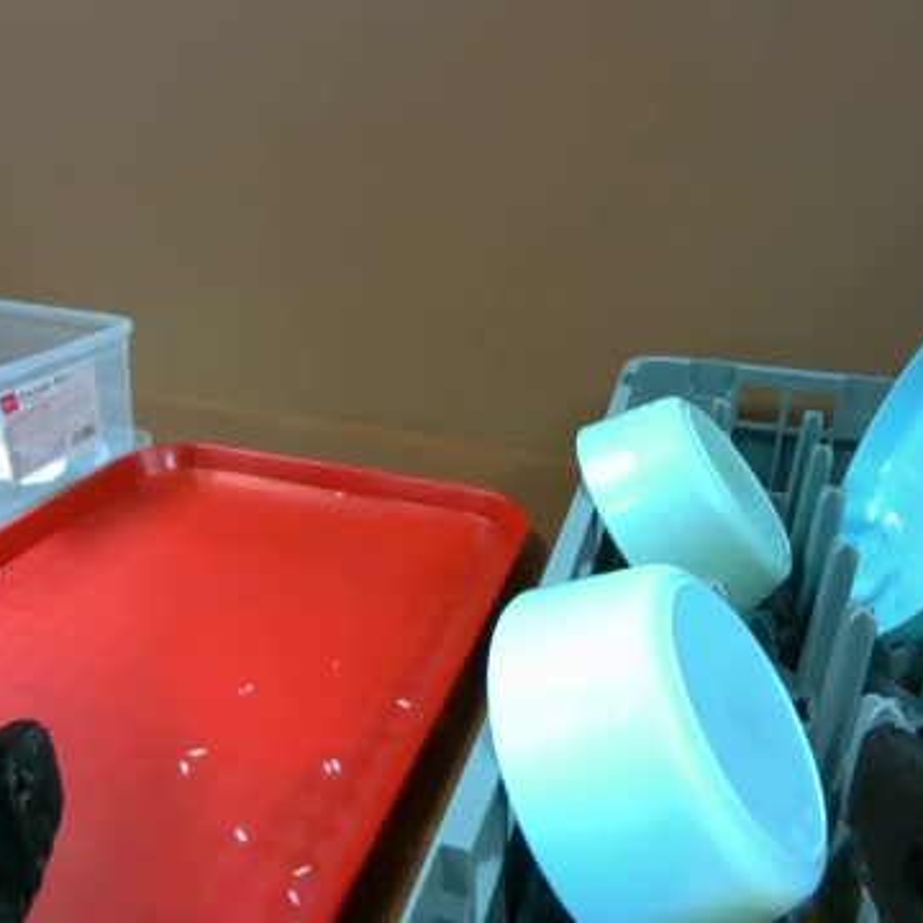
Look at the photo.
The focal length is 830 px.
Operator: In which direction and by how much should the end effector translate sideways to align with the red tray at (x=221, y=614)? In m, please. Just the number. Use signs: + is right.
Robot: -0.128
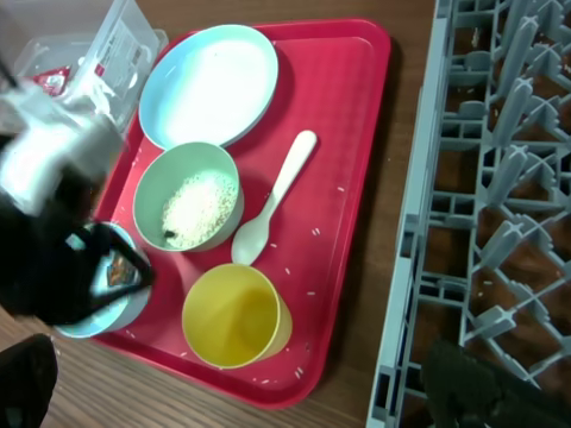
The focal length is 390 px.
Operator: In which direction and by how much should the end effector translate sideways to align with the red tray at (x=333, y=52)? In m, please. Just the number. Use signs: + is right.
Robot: 0.104
